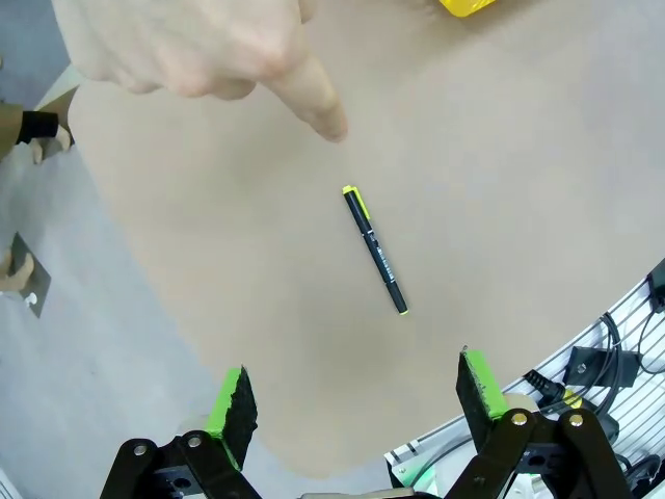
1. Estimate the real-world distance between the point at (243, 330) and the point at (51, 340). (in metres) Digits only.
1.786
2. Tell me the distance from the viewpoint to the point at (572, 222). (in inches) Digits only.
12.9
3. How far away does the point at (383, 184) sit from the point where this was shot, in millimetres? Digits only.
352
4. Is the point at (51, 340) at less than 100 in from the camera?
yes
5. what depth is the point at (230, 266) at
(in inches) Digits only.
15.1
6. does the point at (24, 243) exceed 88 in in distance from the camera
no
